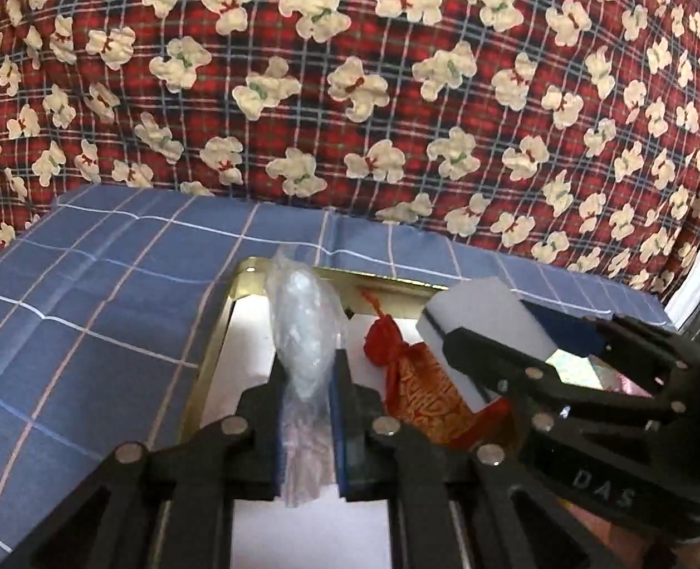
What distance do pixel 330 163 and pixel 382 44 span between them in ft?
0.525

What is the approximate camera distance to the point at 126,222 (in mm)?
336

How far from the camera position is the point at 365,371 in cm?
24.6

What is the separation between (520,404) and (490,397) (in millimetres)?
36

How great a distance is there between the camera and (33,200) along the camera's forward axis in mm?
386

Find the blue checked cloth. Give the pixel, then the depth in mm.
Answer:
(59, 328), 201 mm

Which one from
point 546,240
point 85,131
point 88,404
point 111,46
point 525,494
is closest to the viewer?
point 525,494

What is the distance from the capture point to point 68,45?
0.775ft

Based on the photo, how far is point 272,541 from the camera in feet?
0.456

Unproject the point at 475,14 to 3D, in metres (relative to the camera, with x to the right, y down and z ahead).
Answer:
(0.152, -0.296, 0.273)

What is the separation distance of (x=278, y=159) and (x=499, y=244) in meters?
0.356

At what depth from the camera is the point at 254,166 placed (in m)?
0.397

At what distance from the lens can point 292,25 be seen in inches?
10.92

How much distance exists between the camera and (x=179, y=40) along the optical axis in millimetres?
273

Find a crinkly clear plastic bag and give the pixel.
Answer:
[303,328]

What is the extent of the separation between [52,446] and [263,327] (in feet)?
0.601

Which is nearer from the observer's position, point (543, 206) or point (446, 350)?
point (446, 350)

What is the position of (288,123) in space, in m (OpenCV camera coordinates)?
(-0.067, -0.185, 0.358)

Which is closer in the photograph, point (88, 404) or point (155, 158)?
point (88, 404)
